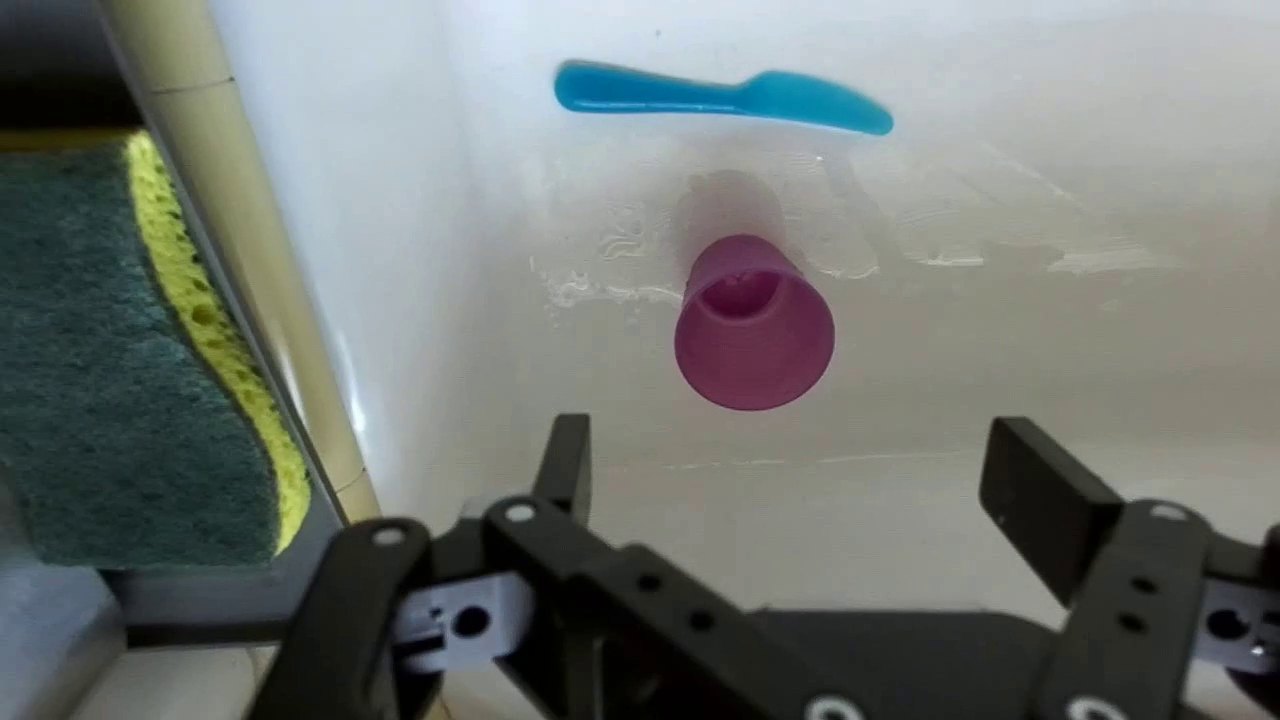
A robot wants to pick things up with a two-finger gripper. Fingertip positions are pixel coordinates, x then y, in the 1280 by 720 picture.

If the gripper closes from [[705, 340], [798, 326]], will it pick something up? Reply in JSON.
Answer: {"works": false, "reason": "too_narrow"}

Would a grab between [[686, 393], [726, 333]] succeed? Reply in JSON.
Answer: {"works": true}

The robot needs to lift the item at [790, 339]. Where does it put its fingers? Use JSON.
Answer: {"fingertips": [[665, 347], [837, 304]]}

